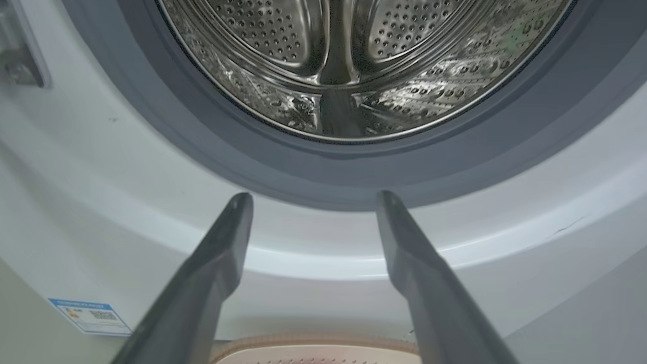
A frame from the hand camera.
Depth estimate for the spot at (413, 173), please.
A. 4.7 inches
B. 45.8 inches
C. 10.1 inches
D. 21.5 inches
C. 10.1 inches
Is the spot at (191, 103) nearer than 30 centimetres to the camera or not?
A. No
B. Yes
B. Yes
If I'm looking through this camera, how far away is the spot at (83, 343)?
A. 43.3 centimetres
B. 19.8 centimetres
A. 43.3 centimetres
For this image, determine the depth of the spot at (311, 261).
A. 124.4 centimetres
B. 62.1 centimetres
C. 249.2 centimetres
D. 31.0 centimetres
D. 31.0 centimetres
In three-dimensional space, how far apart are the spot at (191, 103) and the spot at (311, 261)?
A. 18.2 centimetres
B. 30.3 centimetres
A. 18.2 centimetres
